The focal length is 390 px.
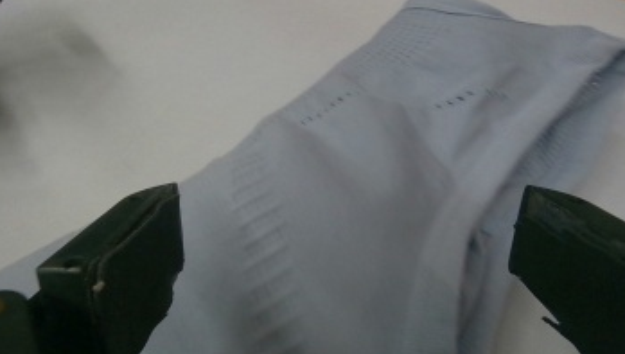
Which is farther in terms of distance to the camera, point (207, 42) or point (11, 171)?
point (207, 42)

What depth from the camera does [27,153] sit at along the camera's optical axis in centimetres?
26.4

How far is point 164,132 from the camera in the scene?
10.29 inches

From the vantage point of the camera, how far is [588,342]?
72 millimetres

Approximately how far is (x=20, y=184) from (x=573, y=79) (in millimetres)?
317

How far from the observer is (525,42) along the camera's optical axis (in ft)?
0.635

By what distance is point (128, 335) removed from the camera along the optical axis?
0.068 meters

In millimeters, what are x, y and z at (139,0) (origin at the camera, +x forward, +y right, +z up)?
(395, -176, 179)

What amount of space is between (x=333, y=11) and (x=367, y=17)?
0.032 metres

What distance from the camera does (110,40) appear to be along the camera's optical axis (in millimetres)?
350

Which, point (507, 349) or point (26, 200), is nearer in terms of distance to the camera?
point (507, 349)

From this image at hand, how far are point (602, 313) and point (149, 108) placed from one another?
0.917ft

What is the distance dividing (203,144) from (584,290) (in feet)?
0.711

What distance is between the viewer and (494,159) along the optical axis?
0.515ft

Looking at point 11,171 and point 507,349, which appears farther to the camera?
point 11,171

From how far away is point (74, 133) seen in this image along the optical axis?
272 millimetres

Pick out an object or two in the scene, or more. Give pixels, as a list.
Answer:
- cloth [394, 202]

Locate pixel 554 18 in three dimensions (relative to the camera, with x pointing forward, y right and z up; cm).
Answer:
(28.7, 17.6, 11.5)
